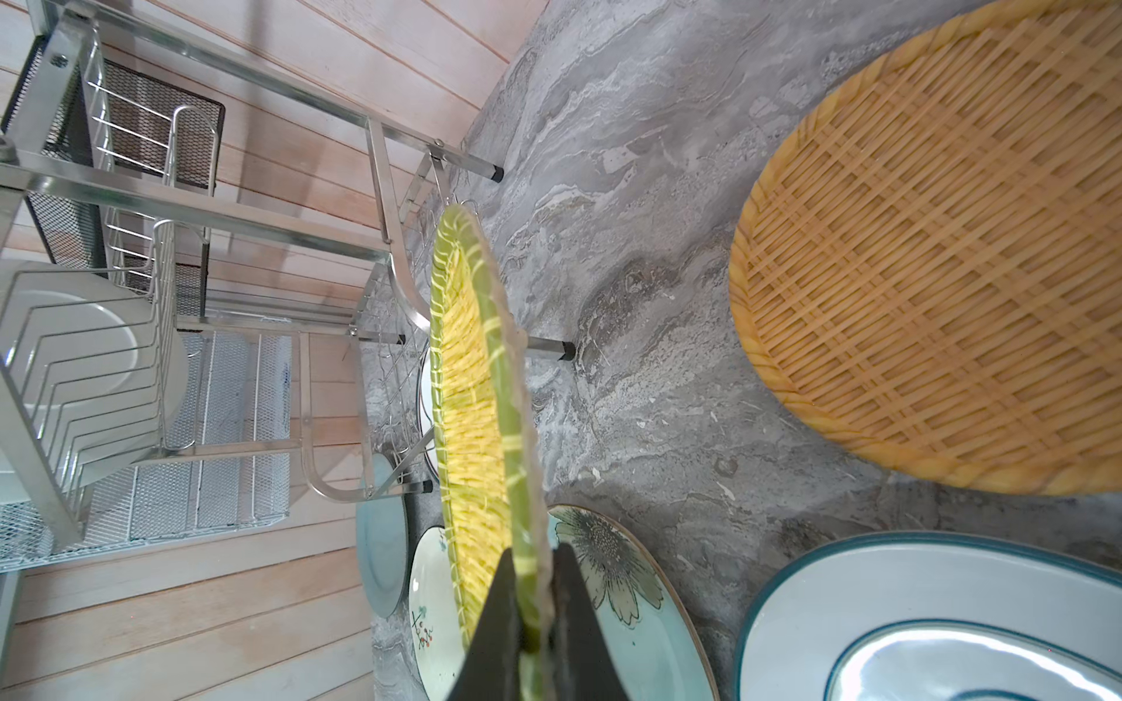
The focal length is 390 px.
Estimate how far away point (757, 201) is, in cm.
22.3
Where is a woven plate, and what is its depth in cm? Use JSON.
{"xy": [925, 269], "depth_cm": 17.7}
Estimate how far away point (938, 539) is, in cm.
16.3
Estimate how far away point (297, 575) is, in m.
0.727
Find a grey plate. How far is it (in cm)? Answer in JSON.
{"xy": [380, 517], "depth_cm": 65.4}
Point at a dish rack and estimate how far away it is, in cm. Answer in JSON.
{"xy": [204, 478], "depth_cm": 59.7}
